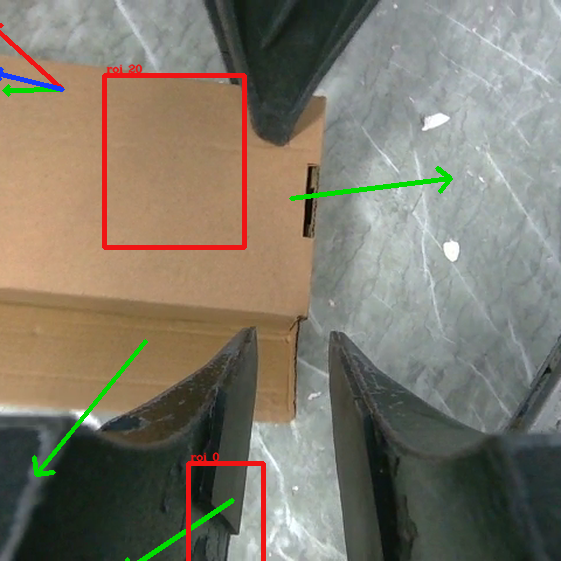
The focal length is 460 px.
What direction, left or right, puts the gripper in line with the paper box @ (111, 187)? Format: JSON {"value": "left"}
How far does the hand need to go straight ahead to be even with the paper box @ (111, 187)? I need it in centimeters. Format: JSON {"value_cm": 6}
